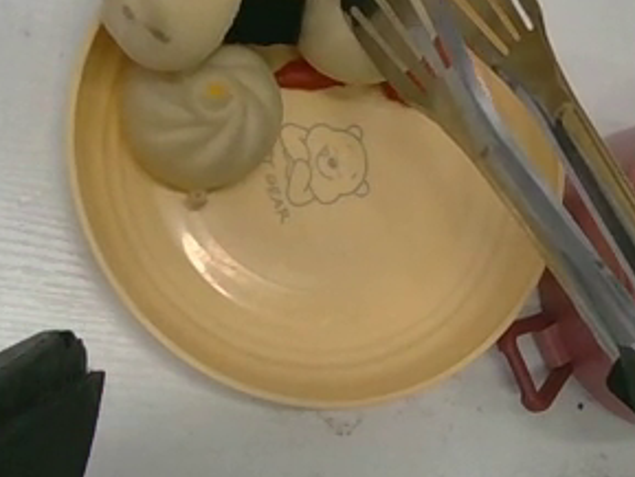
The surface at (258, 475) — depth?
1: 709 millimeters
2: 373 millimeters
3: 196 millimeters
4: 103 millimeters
2
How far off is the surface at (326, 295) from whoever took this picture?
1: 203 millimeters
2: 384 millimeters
2
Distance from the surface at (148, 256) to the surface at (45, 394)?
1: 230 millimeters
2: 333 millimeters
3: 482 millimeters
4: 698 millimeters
1
